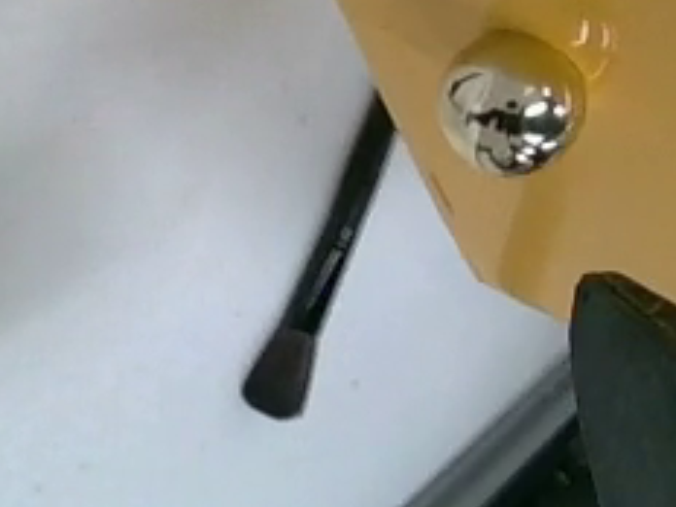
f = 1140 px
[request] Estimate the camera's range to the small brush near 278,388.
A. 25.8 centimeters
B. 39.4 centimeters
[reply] B
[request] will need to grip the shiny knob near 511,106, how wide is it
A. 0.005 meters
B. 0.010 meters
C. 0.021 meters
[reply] C
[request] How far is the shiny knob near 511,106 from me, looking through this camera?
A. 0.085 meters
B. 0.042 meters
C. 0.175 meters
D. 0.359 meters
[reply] C
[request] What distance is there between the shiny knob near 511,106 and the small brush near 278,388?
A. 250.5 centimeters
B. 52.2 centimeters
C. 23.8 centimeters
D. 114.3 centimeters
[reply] C
